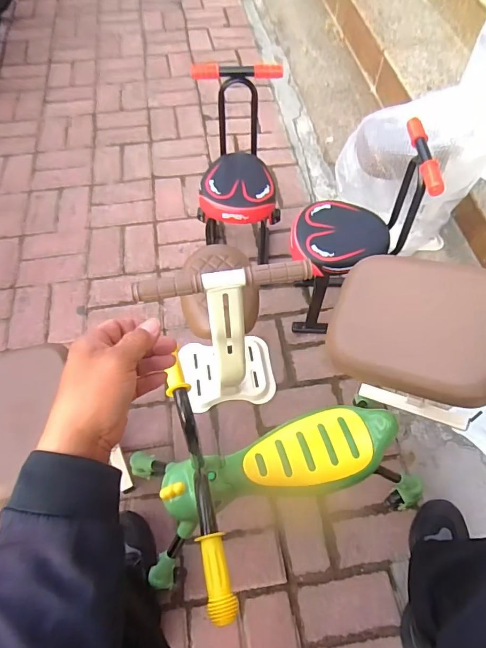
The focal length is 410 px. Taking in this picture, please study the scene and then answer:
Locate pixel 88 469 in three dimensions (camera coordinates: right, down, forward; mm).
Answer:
(-121, 115, 318)

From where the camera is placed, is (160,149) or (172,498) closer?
(172,498)

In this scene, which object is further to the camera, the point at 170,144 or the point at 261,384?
the point at 170,144

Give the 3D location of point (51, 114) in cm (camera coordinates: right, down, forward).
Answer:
(-69.8, -76.3, 150.6)

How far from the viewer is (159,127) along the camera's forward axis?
1476 millimetres

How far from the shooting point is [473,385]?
0.519 metres

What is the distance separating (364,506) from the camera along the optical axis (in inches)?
32.93

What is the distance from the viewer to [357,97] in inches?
62.97

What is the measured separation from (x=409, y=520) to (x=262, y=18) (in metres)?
2.105

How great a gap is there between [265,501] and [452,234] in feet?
3.091

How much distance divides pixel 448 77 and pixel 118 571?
1.674m

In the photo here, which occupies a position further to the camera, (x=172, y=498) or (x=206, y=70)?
(x=206, y=70)

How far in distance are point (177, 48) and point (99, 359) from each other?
5.893 ft

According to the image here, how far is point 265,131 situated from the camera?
147.1cm

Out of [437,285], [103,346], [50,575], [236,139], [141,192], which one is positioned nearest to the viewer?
[50,575]

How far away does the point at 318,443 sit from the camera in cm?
68.7

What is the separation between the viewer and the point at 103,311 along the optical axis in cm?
110.3

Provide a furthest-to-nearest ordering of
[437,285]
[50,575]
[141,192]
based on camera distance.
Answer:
1. [141,192]
2. [437,285]
3. [50,575]

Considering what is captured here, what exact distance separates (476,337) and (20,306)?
1.075 m

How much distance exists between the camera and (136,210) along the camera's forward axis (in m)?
1.267

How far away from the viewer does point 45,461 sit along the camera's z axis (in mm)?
311

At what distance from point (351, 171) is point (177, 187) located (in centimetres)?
54.7

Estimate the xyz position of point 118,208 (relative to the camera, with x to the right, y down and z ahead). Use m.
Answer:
(-0.384, -0.354, 1.265)
